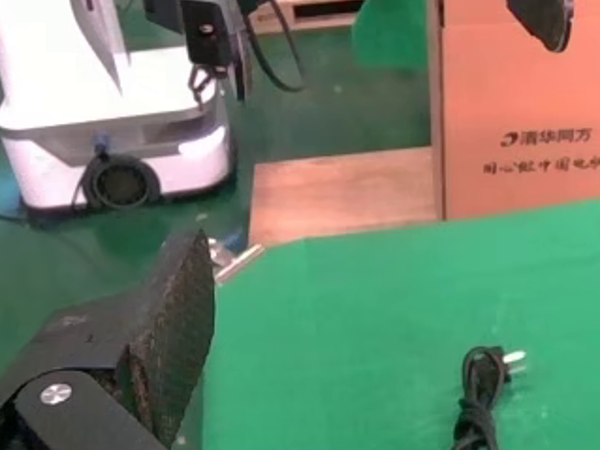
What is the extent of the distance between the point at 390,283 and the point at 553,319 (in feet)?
0.578

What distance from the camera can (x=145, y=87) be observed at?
2.305m

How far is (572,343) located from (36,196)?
1893mm

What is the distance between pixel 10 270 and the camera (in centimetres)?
226.3

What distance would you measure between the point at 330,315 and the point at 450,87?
2.514 ft

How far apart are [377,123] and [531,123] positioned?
3.437 feet

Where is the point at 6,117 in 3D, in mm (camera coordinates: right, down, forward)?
(-739, -277, 2236)

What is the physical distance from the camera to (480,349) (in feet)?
2.407

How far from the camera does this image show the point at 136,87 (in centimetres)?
231.1

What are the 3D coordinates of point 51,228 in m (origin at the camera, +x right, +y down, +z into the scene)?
(-0.671, 0.009, 2.395)

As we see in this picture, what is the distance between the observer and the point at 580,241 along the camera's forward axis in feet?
2.843

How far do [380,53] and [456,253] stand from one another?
1.428 metres

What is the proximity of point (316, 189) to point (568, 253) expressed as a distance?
1388 mm

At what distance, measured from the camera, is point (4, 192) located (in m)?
2.587

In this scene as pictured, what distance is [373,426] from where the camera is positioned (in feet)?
2.300

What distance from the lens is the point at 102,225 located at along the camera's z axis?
2370mm

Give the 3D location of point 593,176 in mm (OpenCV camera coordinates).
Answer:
(587, -98, 1576)

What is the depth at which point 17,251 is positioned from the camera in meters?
2.331
